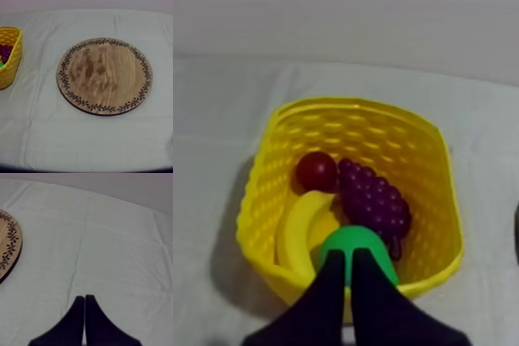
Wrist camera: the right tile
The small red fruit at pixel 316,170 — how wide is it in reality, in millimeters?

51mm

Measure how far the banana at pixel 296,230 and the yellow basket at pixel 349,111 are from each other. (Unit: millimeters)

150mm

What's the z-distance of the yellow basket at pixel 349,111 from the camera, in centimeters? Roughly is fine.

41cm

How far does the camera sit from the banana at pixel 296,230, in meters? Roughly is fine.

0.37m

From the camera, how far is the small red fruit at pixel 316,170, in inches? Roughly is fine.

16in

